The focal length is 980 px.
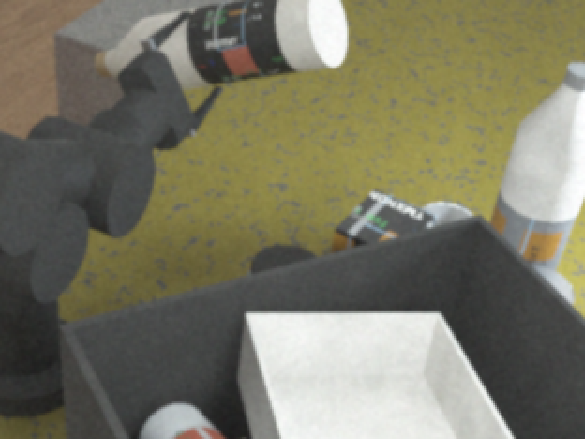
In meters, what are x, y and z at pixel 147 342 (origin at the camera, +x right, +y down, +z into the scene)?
(-0.116, 0.098, 0.783)

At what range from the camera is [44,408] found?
36.87 inches

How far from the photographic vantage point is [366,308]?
899 millimetres

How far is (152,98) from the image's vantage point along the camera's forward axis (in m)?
1.01

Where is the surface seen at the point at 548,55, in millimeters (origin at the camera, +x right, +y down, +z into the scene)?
(439, -281, 1681)

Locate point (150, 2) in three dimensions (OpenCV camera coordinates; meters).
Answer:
(-0.301, -0.460, 2.149)

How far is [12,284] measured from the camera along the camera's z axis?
0.84m

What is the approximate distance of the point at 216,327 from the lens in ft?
2.67

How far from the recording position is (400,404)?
0.83 m

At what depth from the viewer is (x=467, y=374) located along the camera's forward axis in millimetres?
775

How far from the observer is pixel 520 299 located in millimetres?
870

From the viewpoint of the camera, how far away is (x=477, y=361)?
95.0cm
